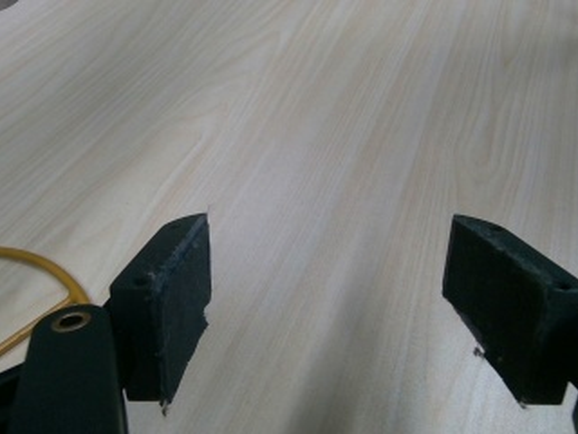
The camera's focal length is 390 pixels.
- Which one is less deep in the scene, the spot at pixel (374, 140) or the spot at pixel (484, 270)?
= spot at pixel (484, 270)
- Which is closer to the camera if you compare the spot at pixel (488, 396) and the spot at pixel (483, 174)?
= spot at pixel (488, 396)
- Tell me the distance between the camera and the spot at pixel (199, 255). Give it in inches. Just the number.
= 3.7
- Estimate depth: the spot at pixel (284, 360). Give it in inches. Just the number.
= 6.3
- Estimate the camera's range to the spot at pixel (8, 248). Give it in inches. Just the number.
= 7.7
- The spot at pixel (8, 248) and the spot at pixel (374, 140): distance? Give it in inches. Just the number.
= 8.0
